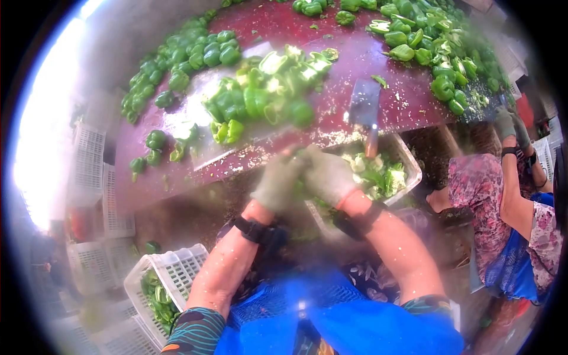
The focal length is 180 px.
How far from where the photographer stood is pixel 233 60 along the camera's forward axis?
0.529 meters

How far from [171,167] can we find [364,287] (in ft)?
2.259

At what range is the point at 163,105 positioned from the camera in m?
0.547

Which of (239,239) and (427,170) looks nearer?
(239,239)

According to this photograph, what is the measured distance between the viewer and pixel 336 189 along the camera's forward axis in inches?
11.46

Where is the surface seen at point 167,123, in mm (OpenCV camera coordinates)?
(-500, -271, 583)

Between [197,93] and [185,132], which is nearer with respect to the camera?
[185,132]

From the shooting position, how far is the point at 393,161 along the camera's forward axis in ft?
1.731

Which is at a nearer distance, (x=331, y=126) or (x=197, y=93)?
(x=331, y=126)

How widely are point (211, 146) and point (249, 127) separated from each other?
14.3 centimetres

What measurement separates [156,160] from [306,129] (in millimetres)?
558

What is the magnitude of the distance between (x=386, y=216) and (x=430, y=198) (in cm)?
56.3

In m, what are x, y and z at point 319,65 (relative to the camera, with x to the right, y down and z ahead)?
(0.090, -0.375, 0.453)

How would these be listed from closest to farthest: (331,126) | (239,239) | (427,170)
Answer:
(239,239)
(331,126)
(427,170)

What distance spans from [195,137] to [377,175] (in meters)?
0.588

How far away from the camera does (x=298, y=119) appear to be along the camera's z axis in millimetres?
484

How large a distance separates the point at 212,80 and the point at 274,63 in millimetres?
267

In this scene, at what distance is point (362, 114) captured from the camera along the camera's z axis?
0.457 m

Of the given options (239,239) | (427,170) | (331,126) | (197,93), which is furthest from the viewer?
(427,170)

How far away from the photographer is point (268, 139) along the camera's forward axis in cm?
50.7

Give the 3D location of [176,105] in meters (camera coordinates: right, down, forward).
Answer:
(-0.470, -0.345, 0.586)

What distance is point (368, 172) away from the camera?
0.486 meters

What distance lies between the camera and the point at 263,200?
0.288 metres
